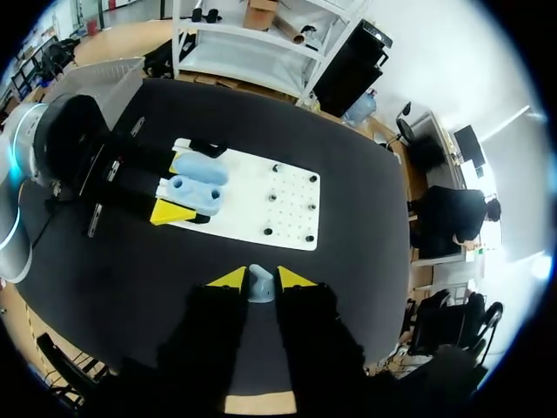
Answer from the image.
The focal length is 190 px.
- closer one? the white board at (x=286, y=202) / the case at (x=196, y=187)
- the case
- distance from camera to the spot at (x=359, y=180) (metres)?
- 0.426 metres
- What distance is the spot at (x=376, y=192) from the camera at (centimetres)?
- 43.9 centimetres
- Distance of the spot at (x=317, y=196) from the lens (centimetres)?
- 36.1 centimetres
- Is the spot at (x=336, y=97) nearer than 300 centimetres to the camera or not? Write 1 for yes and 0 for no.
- 1
